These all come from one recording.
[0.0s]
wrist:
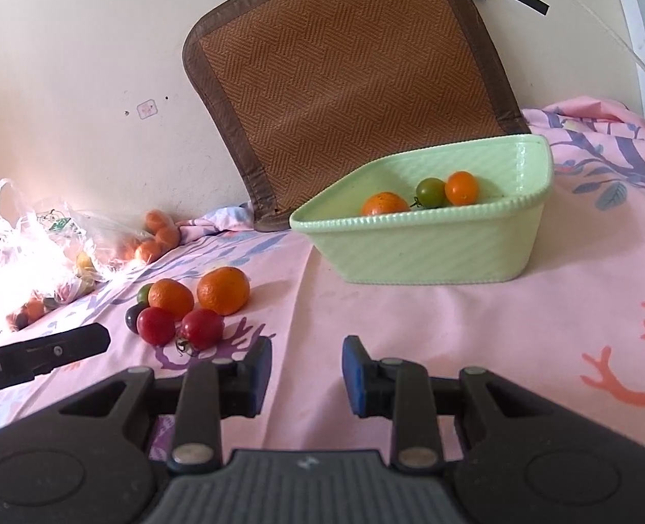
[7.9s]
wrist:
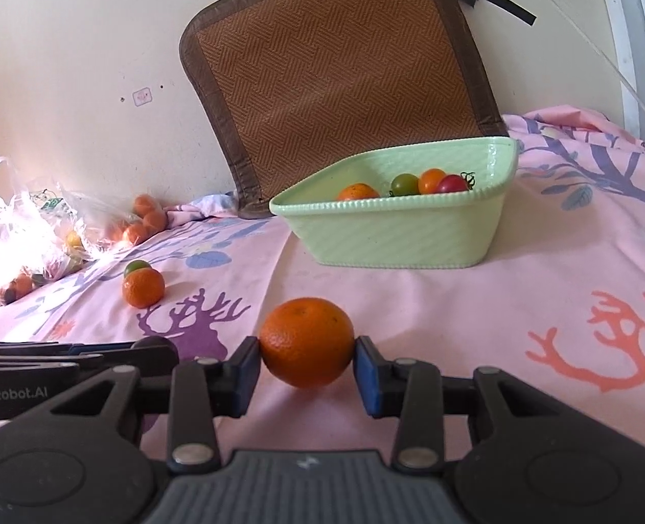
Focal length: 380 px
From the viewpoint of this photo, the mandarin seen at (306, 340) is 13.0 cm away.
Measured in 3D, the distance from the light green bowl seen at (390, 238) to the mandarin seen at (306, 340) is 11.9 cm.
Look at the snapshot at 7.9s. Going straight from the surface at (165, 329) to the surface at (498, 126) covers 46.1 cm.
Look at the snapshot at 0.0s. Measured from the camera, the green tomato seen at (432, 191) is 31.6 cm away.
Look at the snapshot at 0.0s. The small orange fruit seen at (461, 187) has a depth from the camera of 29.5 cm.
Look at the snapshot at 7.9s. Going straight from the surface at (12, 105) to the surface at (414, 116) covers 73.9 cm.
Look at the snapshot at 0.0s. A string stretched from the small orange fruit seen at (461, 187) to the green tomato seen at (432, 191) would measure 2.9 cm.
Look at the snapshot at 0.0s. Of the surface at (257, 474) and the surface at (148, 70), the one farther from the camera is the surface at (148, 70).
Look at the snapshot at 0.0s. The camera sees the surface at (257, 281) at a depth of 31.4 cm.
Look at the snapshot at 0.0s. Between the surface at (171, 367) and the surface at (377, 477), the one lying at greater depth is the surface at (171, 367).
